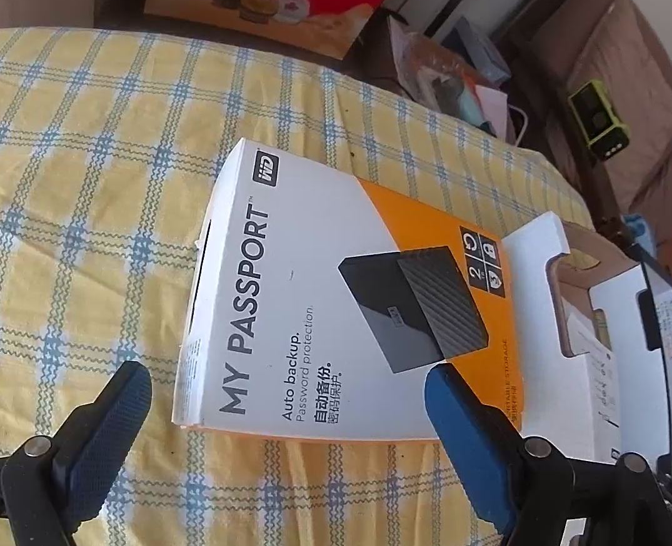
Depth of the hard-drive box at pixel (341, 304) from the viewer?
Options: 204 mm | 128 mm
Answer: 128 mm
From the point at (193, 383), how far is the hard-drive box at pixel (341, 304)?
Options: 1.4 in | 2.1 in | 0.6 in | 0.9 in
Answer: 2.1 in
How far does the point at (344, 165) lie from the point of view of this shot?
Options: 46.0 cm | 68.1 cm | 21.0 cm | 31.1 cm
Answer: 21.0 cm
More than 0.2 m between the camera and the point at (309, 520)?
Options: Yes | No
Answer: No
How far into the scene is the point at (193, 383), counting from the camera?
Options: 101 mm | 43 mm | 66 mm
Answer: 101 mm
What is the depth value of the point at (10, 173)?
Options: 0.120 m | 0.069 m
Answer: 0.120 m
